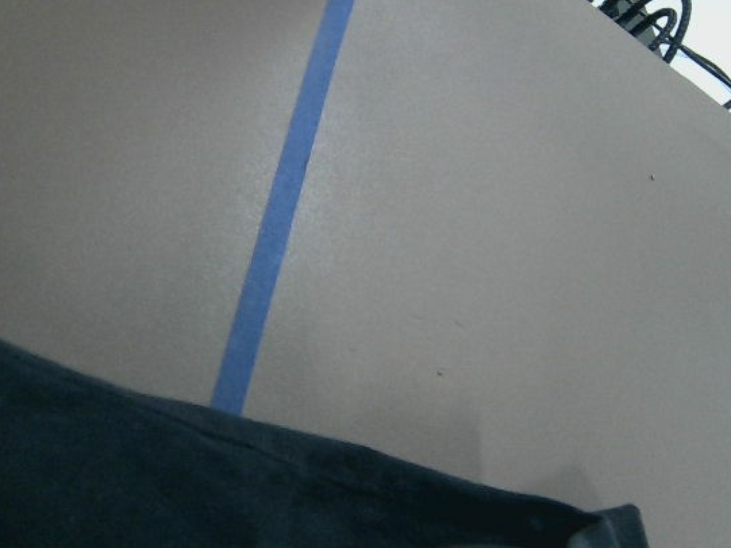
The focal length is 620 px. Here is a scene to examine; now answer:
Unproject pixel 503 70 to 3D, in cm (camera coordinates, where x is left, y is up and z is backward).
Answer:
(-6.1, 9.0, -27.8)

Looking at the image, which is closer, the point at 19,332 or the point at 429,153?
the point at 19,332

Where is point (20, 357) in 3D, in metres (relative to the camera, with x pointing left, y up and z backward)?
(0.082, -0.020, -0.146)

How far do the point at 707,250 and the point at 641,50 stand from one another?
0.113 meters

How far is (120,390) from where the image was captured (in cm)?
15.7

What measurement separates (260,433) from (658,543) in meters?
0.188

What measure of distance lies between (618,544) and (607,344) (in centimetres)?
8.7

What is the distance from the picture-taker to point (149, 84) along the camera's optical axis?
187 millimetres

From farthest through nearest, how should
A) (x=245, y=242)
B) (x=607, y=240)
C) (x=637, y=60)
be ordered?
1. (x=637, y=60)
2. (x=607, y=240)
3. (x=245, y=242)

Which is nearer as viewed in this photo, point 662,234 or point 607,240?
point 607,240

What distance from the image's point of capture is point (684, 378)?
0.301m

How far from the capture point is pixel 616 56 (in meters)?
0.330

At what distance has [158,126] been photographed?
18.6cm

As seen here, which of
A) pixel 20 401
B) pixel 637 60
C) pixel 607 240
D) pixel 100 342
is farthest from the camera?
pixel 637 60

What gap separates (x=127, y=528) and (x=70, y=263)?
70 millimetres

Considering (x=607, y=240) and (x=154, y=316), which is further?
(x=607, y=240)

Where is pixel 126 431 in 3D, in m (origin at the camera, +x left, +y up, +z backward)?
(0.060, -0.040, -0.155)

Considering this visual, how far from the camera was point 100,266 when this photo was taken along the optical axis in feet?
0.552

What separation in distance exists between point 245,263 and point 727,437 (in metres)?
0.256

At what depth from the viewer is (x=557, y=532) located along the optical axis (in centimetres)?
21.2

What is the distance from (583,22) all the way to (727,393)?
7.88 inches

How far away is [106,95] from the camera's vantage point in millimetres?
179

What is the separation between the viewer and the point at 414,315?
223 mm
